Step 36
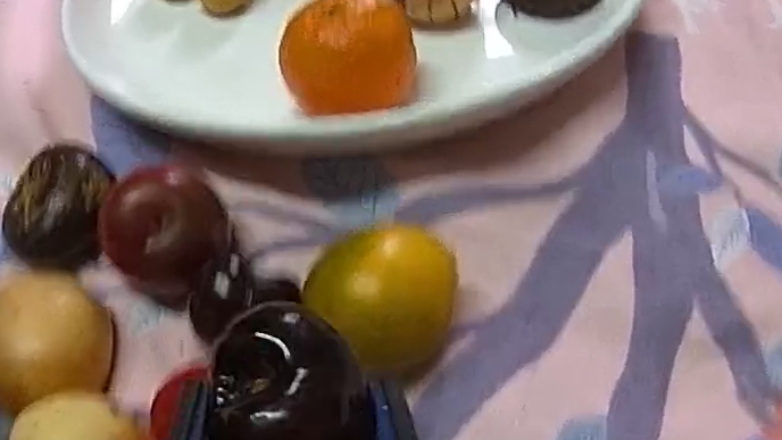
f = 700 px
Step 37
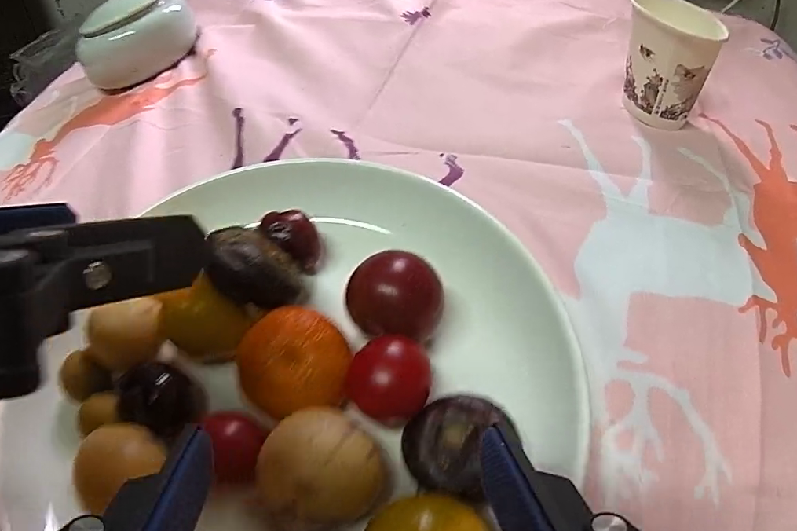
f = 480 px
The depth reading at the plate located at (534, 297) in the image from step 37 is 18.0 cm.
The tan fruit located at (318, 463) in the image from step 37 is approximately 4.4 cm in width.
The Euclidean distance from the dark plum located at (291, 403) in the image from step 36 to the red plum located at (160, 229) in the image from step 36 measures 9.9 cm.
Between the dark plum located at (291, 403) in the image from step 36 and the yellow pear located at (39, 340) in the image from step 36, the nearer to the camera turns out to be the dark plum.
